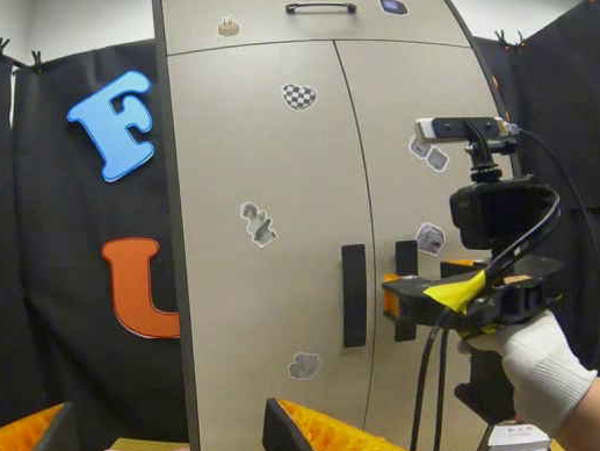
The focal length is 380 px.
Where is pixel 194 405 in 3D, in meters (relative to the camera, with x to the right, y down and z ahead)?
(-0.133, 0.289, 0.455)

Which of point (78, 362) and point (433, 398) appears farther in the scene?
point (78, 362)

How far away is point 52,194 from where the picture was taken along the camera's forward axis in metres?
0.858

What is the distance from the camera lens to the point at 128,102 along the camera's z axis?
91.4 cm

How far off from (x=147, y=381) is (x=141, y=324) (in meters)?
0.199

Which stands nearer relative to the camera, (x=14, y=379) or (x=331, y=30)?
(x=331, y=30)

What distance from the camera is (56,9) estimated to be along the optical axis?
1204 millimetres

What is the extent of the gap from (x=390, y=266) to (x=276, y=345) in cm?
19.2

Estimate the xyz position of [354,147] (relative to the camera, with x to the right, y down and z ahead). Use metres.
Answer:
(0.078, -0.117, 0.491)

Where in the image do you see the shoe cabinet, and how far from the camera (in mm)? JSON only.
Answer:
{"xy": [250, 172], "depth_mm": 468}

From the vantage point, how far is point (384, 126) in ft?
1.640

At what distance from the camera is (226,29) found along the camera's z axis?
1.563 ft

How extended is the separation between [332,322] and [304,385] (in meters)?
0.107

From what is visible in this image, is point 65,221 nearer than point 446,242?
No

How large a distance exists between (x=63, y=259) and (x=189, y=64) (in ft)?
2.400

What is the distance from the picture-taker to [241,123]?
0.470 m

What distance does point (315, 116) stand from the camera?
485mm

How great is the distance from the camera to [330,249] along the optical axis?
1.576 feet
